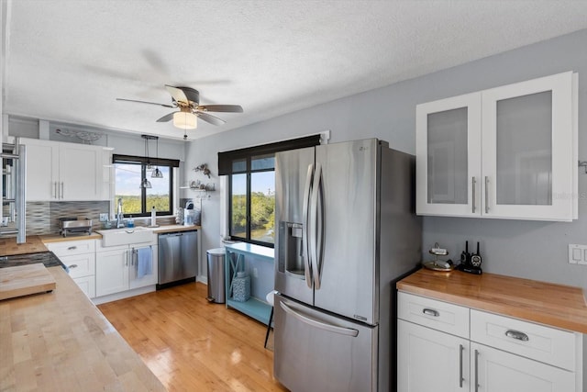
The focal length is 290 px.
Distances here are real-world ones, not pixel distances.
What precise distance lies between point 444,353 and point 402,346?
0.25 meters

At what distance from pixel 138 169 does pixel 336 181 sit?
404cm

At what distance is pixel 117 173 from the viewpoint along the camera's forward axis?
4.54 m

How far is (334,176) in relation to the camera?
75.1 inches

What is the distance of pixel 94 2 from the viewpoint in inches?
59.5

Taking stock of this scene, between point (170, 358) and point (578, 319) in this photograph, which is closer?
point (578, 319)

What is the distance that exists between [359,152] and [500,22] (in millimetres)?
1081

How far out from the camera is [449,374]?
5.33 ft

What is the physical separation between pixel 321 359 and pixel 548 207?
1.65 meters

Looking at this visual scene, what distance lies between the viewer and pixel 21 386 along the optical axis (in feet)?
2.77

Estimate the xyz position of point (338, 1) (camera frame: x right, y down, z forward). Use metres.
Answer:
(0.24, -1.01, 1.51)

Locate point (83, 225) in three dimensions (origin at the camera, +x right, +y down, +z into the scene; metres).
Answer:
(-2.80, 0.39, 3.84)

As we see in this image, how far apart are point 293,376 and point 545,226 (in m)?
1.99

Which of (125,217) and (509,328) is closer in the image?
(509,328)

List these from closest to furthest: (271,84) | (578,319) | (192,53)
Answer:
(578,319)
(192,53)
(271,84)

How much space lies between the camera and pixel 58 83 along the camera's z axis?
253 cm

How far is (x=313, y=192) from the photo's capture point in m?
1.97

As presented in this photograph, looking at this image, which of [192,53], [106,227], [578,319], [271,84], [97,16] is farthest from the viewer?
[106,227]

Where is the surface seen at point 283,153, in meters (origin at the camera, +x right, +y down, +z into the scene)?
(-0.07, -0.33, 2.23)

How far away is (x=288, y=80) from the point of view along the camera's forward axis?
2.50m

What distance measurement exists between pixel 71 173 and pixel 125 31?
287 centimetres

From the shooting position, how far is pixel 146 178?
4801 mm

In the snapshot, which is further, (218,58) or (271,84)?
(271,84)
